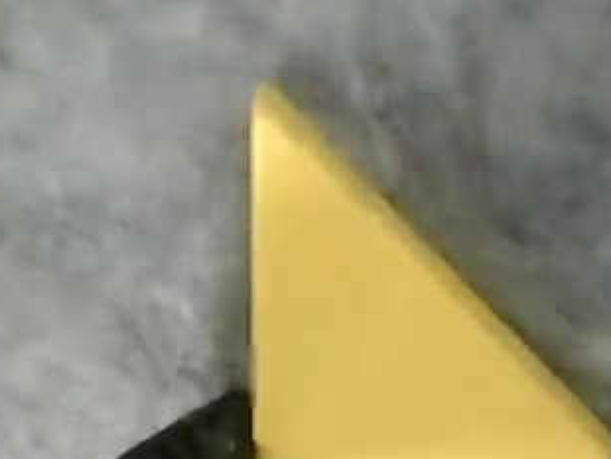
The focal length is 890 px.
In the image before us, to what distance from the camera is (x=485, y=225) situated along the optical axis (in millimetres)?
105

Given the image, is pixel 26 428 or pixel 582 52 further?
pixel 26 428

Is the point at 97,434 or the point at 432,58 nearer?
the point at 432,58

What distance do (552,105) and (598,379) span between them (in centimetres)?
3.7

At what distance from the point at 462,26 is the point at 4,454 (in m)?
0.083

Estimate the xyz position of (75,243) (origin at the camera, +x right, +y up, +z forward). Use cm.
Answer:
(-2.8, -0.2, 10.8)

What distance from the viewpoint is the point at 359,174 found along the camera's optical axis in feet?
0.329

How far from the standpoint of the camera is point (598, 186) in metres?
0.102

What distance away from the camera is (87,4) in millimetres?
96

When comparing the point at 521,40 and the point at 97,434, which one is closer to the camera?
the point at 521,40

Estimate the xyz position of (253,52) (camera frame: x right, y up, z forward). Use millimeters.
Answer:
(-6, 19, 97)

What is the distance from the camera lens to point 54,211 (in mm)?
106

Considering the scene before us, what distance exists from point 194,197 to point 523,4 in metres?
0.042

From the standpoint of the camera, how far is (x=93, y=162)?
0.103m

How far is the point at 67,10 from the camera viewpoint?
0.316ft

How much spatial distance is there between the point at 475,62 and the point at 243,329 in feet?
0.138

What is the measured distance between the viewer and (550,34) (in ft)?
0.313
